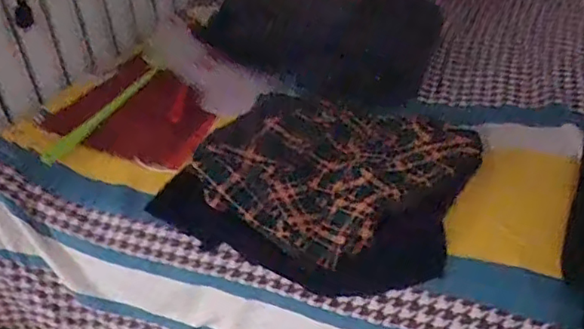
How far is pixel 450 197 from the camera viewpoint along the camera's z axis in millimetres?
783

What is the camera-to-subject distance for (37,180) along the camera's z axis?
3.048 ft

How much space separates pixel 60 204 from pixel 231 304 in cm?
31.0

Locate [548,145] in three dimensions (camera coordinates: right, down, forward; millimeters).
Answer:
(417, -31, 954)

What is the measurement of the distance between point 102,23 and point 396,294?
838mm

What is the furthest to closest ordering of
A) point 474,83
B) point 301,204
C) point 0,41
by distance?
point 474,83 > point 0,41 > point 301,204

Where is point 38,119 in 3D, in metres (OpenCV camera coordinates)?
(-0.434, -0.077, 1.008)

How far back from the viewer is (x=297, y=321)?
0.781m

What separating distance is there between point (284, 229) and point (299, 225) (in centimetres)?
2.1

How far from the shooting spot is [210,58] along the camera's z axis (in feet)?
3.755

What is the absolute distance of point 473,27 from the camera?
3.637 ft

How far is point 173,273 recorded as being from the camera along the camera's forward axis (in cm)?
83.5

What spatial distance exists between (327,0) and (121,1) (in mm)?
455

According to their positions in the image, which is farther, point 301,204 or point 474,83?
point 474,83

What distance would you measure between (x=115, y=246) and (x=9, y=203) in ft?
0.562

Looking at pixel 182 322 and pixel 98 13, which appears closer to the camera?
pixel 182 322

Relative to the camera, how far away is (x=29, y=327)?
0.992 metres

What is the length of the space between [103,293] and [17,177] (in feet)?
0.727

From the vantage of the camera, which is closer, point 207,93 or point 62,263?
point 62,263

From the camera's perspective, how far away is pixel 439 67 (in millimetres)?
1177

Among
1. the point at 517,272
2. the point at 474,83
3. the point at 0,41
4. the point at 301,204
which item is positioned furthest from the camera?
the point at 474,83

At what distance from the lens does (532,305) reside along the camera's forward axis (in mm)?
704

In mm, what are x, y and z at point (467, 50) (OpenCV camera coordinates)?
(342, -223, 1148)
